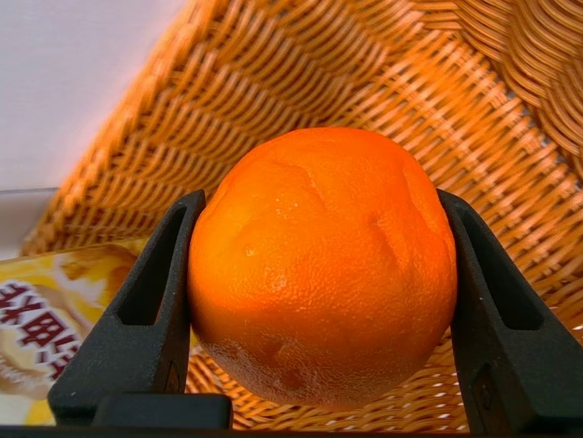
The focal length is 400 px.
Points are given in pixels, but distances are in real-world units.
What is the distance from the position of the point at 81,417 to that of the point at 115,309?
2.3 centimetres

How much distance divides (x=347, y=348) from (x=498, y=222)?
0.129 m

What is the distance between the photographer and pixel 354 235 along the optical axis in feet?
0.260

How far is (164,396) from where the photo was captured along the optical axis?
0.061 meters

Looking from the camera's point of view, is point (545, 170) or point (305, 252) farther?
point (545, 170)

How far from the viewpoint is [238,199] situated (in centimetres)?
8.9

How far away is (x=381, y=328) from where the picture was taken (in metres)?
0.079

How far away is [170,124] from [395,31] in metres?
0.111

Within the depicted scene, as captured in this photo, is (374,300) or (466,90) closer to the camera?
(374,300)

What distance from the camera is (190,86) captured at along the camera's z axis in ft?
0.563

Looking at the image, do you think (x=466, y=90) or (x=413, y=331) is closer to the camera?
(x=413, y=331)

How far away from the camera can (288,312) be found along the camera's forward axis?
77 millimetres

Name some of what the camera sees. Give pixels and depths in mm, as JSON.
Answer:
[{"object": "orange fruit", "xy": [322, 268], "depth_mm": 76}]

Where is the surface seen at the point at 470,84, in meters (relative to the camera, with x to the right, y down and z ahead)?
(0.079, -0.059, 0.175)

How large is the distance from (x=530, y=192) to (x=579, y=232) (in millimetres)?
24

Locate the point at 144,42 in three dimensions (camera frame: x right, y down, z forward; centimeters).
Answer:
(-6.0, -7.2, 15.9)

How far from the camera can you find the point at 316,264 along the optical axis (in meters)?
0.076

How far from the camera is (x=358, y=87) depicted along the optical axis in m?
0.199
